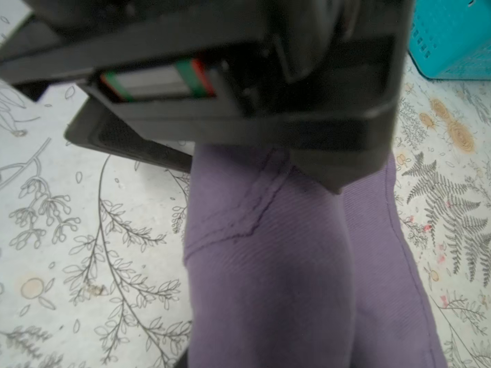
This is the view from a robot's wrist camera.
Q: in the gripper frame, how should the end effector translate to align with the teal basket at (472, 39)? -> right by 8.5 inches; up by 5.0 inches
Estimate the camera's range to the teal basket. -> 9.6 inches
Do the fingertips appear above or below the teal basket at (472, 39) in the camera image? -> below
